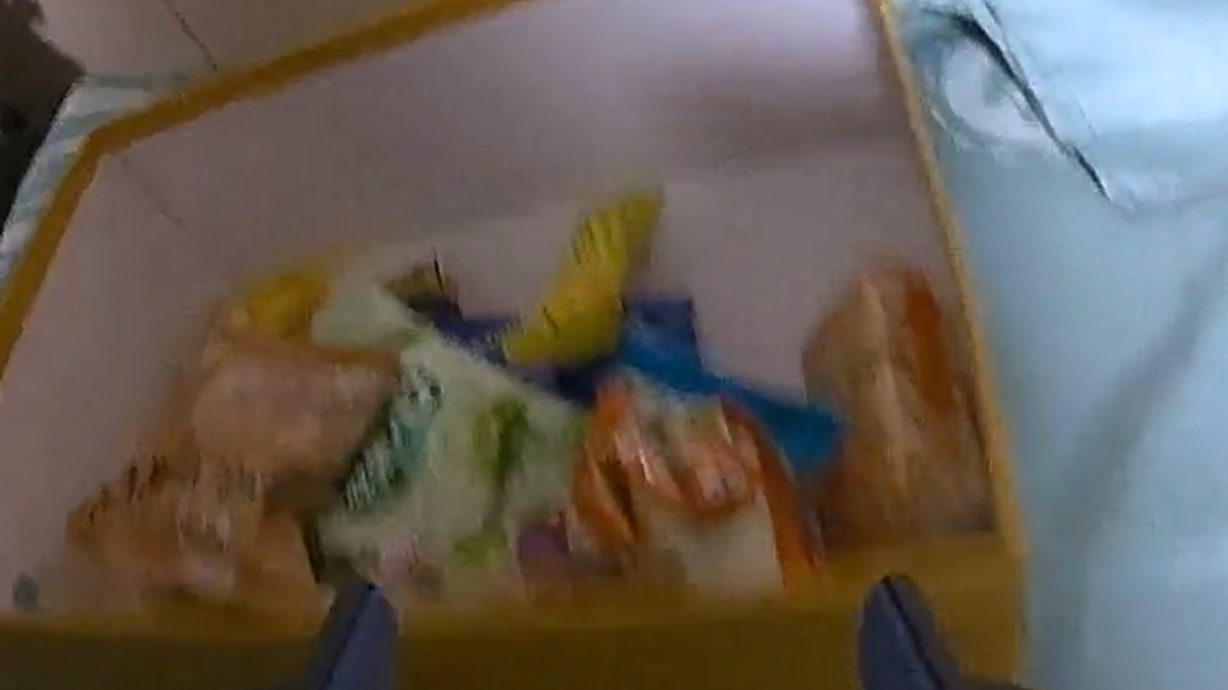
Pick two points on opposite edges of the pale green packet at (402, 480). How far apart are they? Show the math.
Actual span ≈ 7.1 cm
Endpoints: (355, 568), (472, 354)
Apparent span = √((472 - 355)² + (568 - 354)²) = 244 px
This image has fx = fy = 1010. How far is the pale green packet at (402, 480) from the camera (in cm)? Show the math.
Distance from the camera = focal length × actual span / apparent span = 1010 × 7.1 / 244 = 29.4 cm
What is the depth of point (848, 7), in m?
0.322
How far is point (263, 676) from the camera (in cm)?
21.4
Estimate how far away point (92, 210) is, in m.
0.373
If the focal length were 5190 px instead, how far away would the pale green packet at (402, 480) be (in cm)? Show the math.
Distance from the camera = focal length × actual span / apparent span = 5190 × 7.1 / 244 = 151.0 cm
